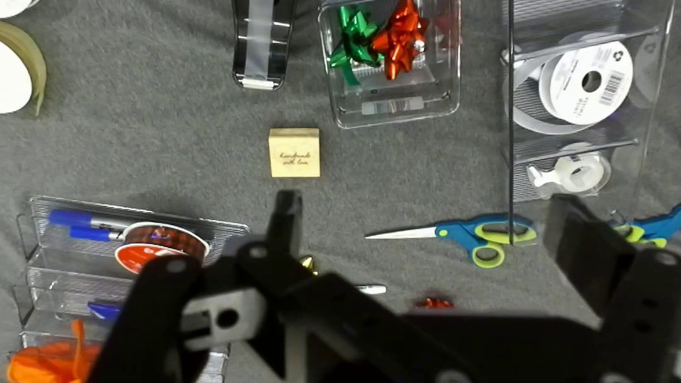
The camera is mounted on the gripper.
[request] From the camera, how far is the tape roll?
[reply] 50.0 cm from the camera.
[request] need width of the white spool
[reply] Maybe 8.9 cm.
